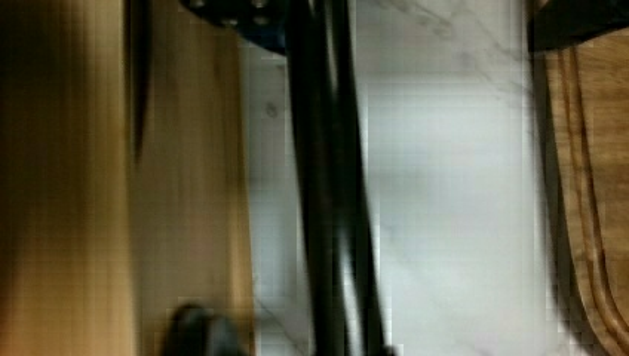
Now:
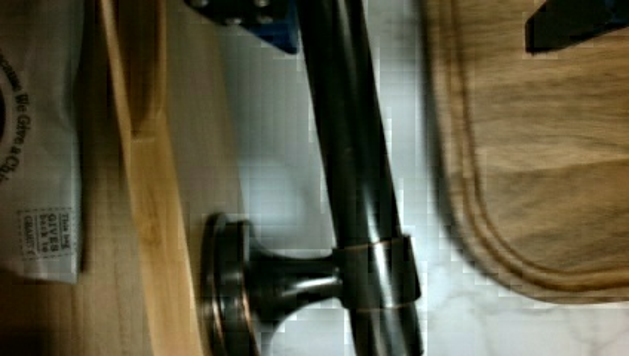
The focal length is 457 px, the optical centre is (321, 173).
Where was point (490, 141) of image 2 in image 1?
[617, 223]
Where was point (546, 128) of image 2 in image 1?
out of view
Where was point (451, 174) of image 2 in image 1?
[575, 255]
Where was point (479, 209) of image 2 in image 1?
[605, 295]
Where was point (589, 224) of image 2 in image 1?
out of view
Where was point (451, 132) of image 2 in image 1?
[576, 210]
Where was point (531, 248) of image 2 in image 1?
out of view
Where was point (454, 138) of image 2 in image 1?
[579, 217]
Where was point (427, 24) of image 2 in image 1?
[549, 97]
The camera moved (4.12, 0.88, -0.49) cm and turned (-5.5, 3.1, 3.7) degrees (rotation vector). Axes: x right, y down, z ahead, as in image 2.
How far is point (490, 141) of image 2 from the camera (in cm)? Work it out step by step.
Match in image 1: (617, 223)
Lens distortion: small
Corrected for the turn = (617, 223) rotated by (5.5, -3.1, -3.7) degrees = (583, 160)
Parallax in x = 583 - 490 = 93 px
Pixels from centre = 583 - 321 = 262 px
Depth = (focal length * move right - pixels from centre * move ahead) / parallax = (457 * 4.12 - 262 * (-0.49)) / 93 = (1882.84 - (-128.38)) / 93 = 2011.22 / 93 = 21.6 cm
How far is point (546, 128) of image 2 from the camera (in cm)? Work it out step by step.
Match in image 1: out of view, so can't triangulate
Estimated depth: about 21.7 cm
